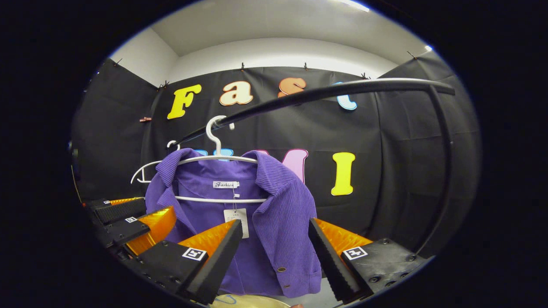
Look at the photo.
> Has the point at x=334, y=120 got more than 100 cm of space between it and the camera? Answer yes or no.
no
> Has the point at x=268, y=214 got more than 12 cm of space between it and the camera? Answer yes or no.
yes
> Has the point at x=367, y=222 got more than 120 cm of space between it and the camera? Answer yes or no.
no
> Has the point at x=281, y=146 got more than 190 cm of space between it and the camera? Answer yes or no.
no
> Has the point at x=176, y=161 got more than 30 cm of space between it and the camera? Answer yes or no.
no
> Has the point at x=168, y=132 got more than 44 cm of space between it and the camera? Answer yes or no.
yes
